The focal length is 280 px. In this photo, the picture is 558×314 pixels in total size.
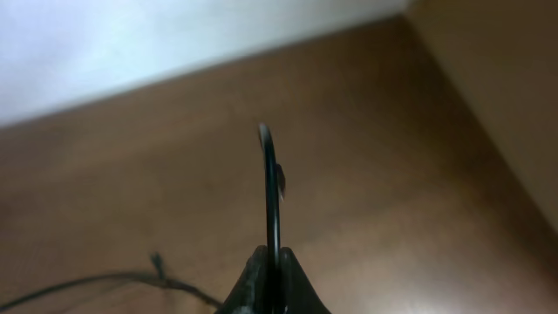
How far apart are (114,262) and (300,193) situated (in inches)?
13.42

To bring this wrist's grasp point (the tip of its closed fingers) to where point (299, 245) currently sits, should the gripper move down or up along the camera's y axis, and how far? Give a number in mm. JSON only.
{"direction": "down", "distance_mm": 122}

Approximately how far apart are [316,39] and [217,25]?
0.784ft

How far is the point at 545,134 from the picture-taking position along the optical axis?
491 mm

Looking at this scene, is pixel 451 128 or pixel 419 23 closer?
pixel 451 128

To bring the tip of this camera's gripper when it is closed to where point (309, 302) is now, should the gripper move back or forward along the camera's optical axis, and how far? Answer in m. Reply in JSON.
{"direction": "back", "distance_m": 0.035}

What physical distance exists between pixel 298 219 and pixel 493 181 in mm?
397

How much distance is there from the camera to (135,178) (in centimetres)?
52.5

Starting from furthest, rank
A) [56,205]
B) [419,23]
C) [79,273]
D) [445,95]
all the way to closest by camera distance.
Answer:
[419,23], [445,95], [56,205], [79,273]

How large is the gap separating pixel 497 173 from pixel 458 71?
23.3 centimetres

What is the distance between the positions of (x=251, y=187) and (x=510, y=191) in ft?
1.655

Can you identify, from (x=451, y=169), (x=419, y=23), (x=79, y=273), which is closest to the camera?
(x=79, y=273)

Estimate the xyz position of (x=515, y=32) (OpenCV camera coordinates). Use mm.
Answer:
(414, -214, 486)

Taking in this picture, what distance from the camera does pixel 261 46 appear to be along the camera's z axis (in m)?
0.634

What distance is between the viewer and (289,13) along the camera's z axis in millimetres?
581

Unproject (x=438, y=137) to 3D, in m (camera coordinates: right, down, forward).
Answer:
(0.336, -0.039, 0.582)

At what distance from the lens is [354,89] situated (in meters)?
0.613

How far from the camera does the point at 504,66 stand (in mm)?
522

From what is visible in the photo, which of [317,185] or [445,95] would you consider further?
[445,95]

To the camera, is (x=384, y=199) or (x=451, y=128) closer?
(x=384, y=199)

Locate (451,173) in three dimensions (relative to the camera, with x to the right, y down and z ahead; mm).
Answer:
(346, 34, 556)

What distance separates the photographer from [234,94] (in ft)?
1.956

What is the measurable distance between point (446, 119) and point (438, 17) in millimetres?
237

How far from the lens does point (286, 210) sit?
51.7 cm

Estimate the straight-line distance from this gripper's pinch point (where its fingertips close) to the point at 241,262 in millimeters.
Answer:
419

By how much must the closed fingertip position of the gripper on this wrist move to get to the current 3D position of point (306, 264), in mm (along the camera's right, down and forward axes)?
(52, 152, 391)

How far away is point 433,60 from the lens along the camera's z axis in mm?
651
